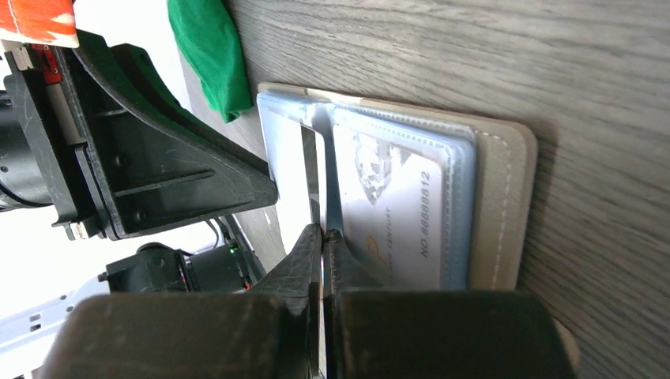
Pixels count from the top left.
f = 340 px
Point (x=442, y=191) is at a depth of 8.2 centimetres.
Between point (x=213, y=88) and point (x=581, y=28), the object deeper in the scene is point (x=213, y=88).
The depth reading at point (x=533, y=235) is 7.4 centimetres.
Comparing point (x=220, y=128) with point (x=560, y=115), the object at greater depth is point (x=220, y=128).
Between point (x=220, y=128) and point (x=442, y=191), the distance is 32.9 centimetres.
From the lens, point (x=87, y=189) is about 17.1 centimetres away.
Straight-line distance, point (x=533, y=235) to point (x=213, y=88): 24.4 centimetres.
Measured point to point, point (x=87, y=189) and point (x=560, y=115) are 19.8 centimetres apart.
